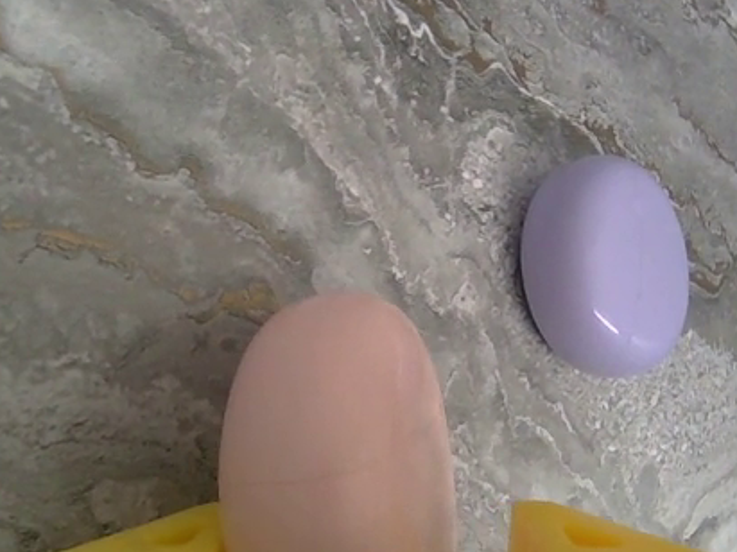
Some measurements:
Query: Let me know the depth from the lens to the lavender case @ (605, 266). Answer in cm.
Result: about 14.3 centimetres
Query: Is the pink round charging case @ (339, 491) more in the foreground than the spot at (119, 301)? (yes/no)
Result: yes
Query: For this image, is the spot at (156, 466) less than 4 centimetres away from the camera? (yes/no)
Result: no
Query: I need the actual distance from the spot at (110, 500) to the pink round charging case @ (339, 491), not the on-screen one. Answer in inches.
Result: about 1.4 inches
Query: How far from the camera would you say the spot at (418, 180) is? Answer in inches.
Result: about 5.4 inches
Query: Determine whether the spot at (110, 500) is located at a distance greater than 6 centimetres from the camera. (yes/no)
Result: yes
